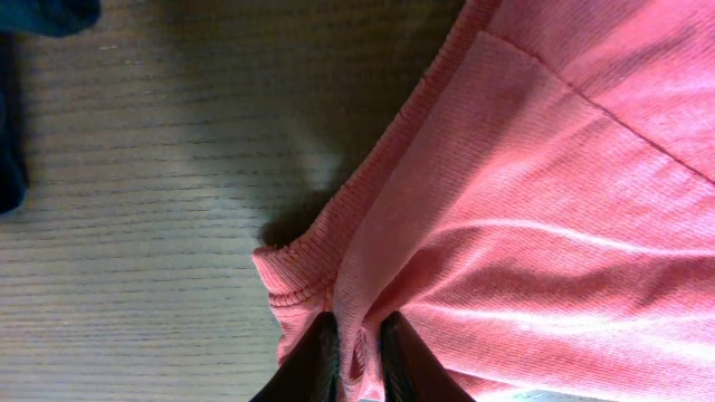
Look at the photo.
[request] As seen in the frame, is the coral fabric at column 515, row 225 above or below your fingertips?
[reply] above
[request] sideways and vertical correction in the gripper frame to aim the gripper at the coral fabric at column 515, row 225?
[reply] right 0.040 meters / up 0.027 meters
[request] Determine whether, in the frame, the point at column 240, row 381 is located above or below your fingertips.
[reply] below
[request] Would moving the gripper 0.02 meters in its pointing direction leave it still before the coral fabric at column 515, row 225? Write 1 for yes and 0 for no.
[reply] 0
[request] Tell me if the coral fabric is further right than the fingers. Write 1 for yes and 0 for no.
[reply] 1
